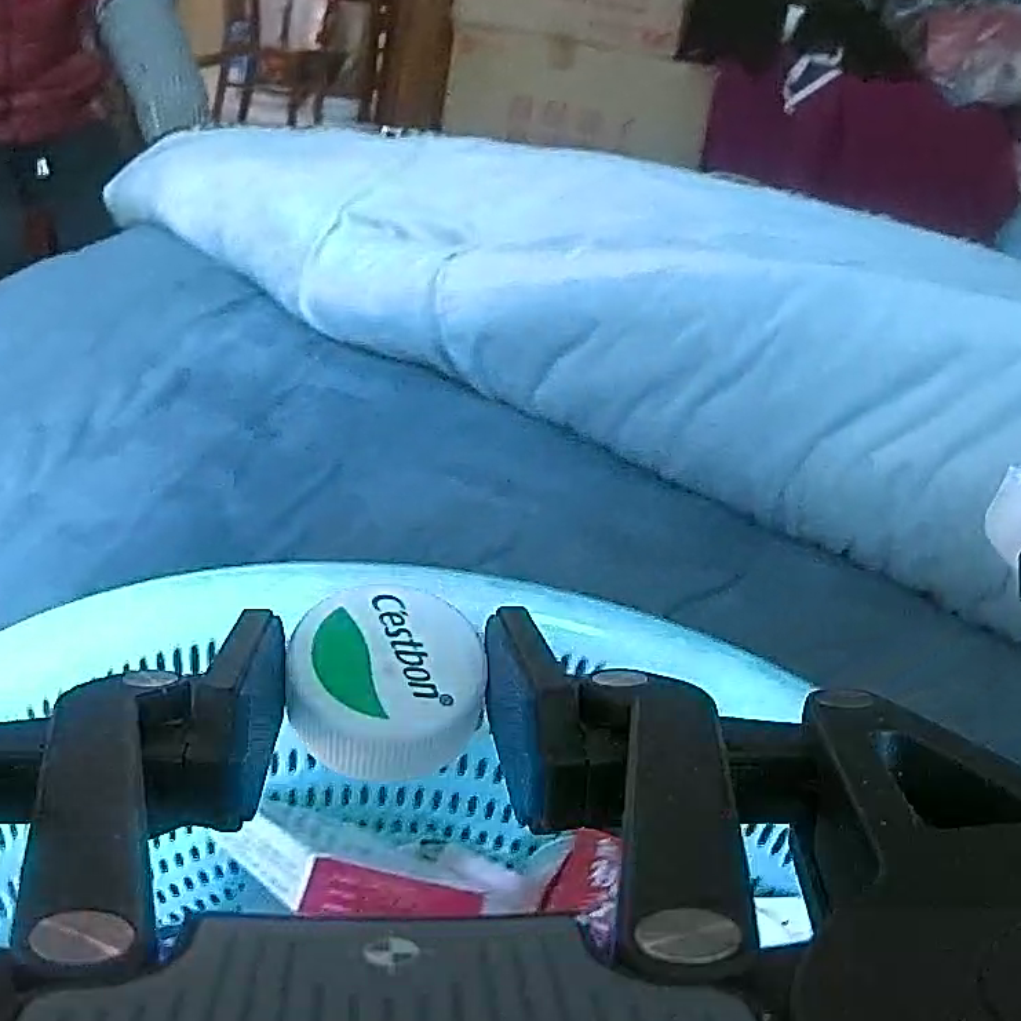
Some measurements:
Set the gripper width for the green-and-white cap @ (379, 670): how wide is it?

A gripper closing on the green-and-white cap @ (379, 670) needs an opening of about 2.6 cm.

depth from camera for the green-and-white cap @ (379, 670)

The range from the camera to the green-and-white cap @ (379, 670) is 13.4 cm.

